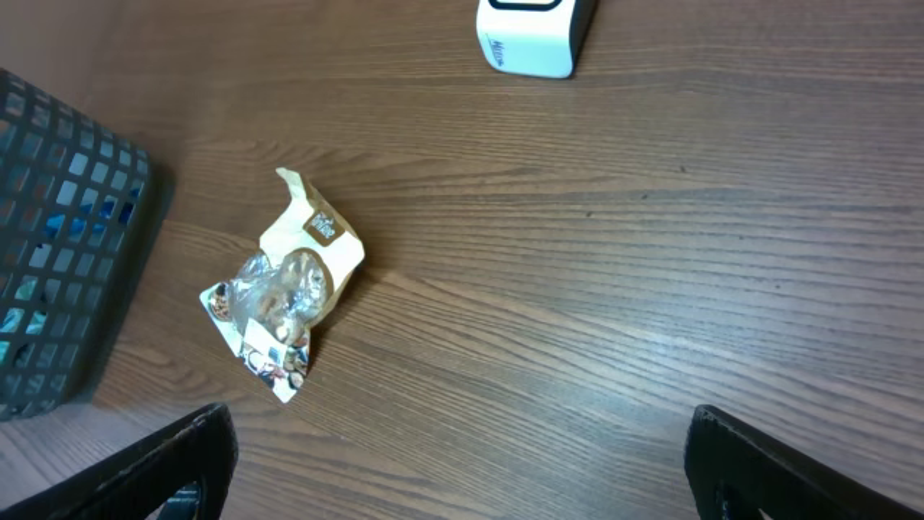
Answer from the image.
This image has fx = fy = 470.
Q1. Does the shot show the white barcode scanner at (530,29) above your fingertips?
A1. Yes.

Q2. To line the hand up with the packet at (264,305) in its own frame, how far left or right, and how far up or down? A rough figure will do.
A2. Left by 19cm; down by 16cm.

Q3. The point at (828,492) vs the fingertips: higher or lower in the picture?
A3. Lower.

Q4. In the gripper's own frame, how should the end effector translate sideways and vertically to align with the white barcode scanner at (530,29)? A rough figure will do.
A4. Right by 6cm; up by 8cm.

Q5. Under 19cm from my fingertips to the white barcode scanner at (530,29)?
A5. No.

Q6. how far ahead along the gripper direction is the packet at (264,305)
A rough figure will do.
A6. 33cm.

